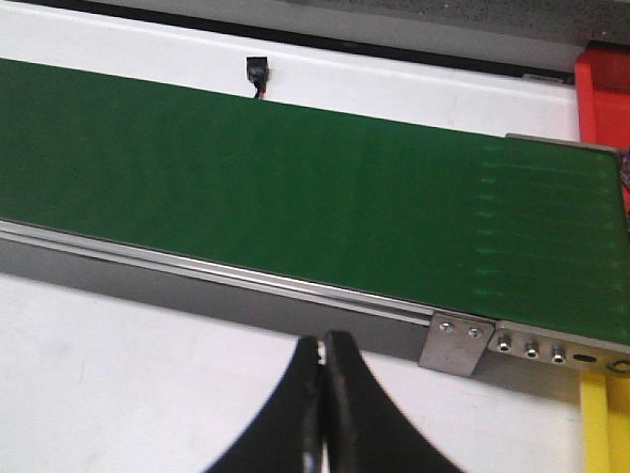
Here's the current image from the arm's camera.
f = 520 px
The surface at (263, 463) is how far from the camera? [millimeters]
The depth is 68 millimeters.

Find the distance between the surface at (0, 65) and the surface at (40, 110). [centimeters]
Best guess: 7.4 centimeters.

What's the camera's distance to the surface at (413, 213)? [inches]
Looks like 13.0 inches.

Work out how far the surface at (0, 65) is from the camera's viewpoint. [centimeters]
42.7 centimeters or so.

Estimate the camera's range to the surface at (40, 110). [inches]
That's 15.5 inches.

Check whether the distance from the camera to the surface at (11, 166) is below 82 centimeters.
Yep.

